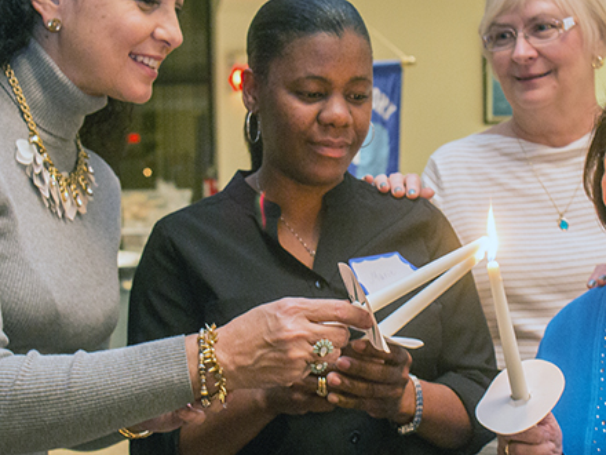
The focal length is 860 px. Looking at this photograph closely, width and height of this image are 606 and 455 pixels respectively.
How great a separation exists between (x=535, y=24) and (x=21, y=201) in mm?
1223

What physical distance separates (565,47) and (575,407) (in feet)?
2.82

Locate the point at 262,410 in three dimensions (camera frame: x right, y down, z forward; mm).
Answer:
(-62, 280, 1326)

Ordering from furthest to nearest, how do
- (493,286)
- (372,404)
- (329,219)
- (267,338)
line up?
(329,219) > (372,404) > (267,338) > (493,286)

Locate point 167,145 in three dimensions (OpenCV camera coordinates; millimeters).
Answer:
(-1436, -870, 9186)

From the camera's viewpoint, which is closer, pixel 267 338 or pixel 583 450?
pixel 267 338

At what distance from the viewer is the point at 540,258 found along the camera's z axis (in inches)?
73.2

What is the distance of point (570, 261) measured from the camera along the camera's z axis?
186 centimetres

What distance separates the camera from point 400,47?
29.2 ft

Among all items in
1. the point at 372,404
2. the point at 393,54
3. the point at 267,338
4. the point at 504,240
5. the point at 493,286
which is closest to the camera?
the point at 493,286

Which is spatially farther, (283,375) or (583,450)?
(583,450)

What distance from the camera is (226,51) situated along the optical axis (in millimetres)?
8549

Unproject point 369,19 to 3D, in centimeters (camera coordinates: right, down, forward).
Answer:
(69, -213, 881)

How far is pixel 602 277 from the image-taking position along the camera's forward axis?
5.23 feet

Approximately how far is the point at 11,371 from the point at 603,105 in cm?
115

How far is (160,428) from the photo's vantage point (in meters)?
1.37

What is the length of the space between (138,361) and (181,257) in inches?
15.6

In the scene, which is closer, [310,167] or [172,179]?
[310,167]

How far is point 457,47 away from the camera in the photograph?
8.94m

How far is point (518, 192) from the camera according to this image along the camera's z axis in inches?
76.5

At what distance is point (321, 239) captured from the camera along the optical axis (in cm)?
152

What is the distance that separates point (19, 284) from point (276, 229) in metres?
0.44

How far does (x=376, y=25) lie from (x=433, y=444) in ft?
25.7
